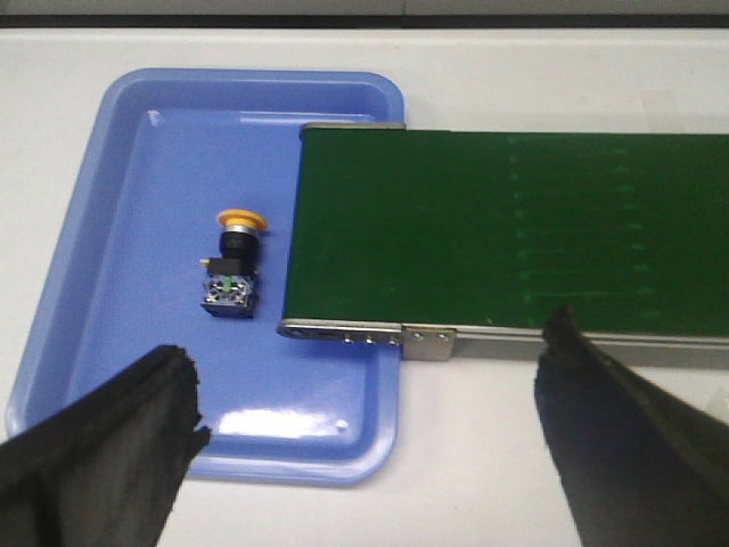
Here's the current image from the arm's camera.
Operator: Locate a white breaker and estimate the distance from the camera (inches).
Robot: I'd need a view that shows the white breaker, and this one doesn't.
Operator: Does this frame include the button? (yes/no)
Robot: yes
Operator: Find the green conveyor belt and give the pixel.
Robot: (512, 233)
